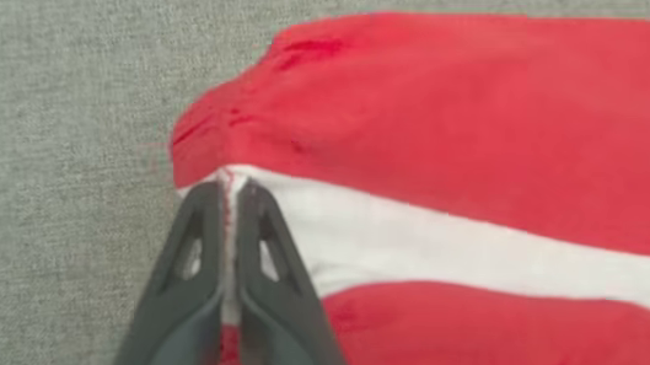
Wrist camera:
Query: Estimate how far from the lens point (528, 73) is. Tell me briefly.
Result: 173 millimeters, roughly.
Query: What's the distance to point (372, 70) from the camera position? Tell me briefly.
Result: 157 millimeters from the camera.
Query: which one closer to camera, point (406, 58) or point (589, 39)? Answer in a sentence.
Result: Point (406, 58) is the nearer one.
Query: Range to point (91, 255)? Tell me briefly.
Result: Estimated at 160 millimeters.
